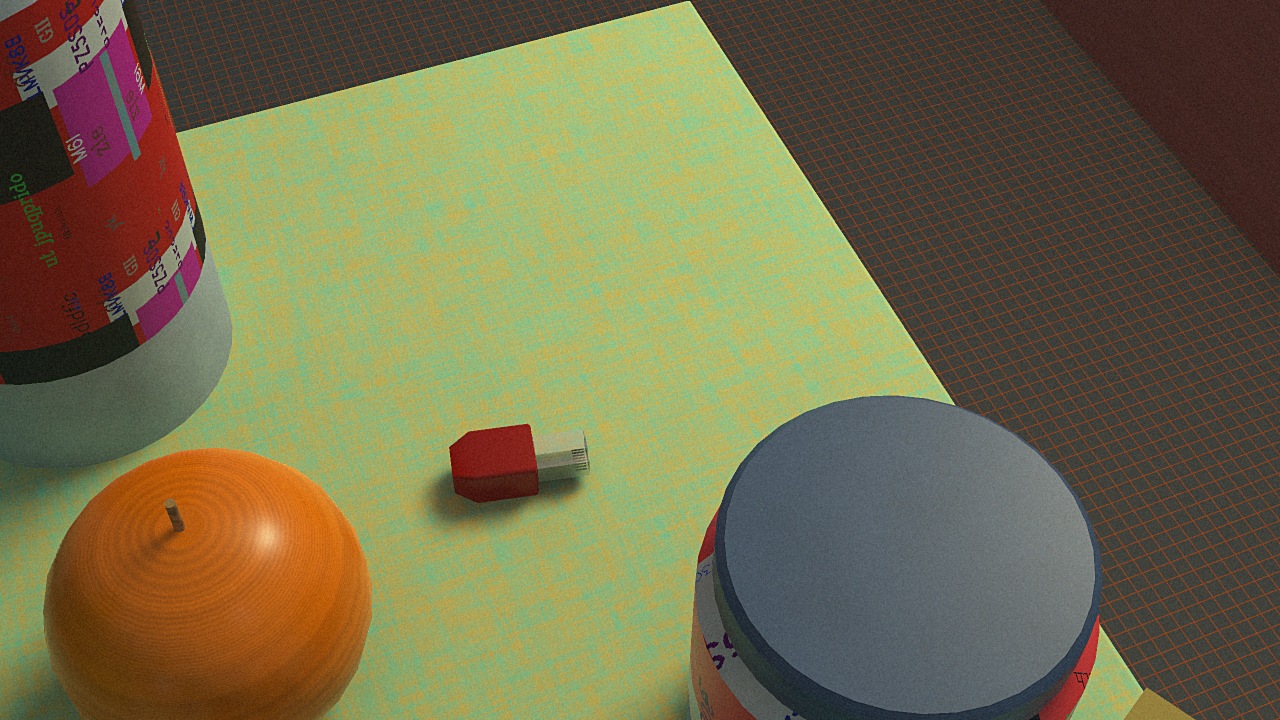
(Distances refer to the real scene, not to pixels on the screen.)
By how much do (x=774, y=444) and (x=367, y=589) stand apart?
11.1 cm

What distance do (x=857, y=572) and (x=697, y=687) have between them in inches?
2.20

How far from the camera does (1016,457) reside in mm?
347

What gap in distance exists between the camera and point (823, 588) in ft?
1.070

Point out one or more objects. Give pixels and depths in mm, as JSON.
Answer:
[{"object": "jar", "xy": [894, 574], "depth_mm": 328}]

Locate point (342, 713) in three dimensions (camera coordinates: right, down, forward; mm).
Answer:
(-77, 92, 413)

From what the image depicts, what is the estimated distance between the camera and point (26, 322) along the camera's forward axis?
0.409 meters

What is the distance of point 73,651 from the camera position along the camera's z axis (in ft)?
1.184

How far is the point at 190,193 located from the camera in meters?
0.444

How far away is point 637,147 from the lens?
54.3cm

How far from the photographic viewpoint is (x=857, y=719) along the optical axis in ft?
1.023

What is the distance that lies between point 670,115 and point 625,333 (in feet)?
0.325

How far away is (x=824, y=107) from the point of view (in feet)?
6.178

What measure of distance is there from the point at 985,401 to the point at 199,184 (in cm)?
119.8

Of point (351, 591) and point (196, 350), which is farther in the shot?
point (196, 350)

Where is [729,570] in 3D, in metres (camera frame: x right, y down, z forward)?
(0.019, 0.044, 0.329)

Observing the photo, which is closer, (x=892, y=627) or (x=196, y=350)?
(x=892, y=627)

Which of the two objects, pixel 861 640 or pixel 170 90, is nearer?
pixel 861 640
